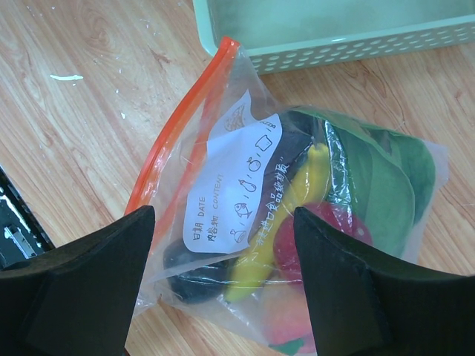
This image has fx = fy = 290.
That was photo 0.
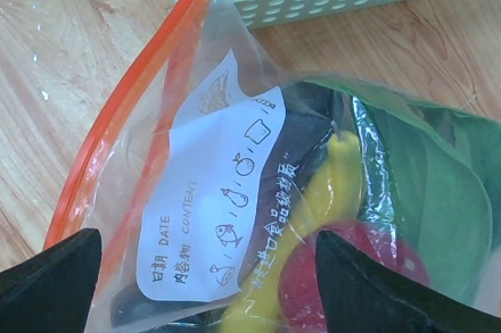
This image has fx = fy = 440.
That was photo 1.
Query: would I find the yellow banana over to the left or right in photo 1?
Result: right
